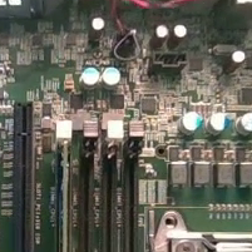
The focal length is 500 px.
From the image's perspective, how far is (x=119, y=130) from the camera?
21.7cm

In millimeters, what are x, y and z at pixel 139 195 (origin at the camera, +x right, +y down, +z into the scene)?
(6, 32, 232)

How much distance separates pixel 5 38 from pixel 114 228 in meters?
0.104

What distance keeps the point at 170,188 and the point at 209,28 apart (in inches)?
3.09

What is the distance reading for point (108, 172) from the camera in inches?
9.04

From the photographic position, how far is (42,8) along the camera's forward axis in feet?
0.766

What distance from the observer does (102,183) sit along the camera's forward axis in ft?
0.751

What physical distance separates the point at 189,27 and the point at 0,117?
0.099 m

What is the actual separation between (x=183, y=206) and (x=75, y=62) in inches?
3.33

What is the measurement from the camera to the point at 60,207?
8.85 inches

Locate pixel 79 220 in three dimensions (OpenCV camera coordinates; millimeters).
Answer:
(-21, 43, 225)

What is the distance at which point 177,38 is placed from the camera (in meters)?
0.236

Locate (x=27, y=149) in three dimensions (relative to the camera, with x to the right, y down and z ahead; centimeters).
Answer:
(-4.5, 1.1, 22.1)

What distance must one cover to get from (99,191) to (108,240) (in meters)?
0.023

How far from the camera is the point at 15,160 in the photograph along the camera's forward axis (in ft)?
0.724

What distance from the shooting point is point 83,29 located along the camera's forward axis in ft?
0.797

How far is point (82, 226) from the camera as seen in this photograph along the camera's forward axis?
22.4cm

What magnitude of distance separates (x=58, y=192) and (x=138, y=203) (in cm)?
3.7
